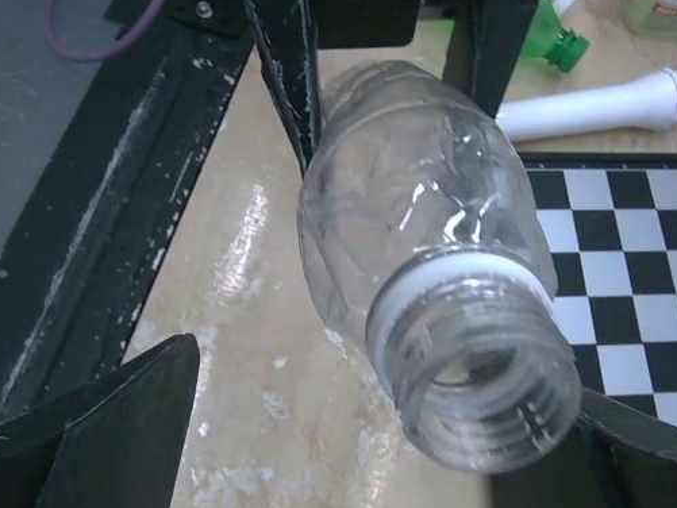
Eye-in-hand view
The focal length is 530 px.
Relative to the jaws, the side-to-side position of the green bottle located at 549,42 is 18 cm to the right.
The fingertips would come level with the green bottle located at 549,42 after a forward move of 36 cm.
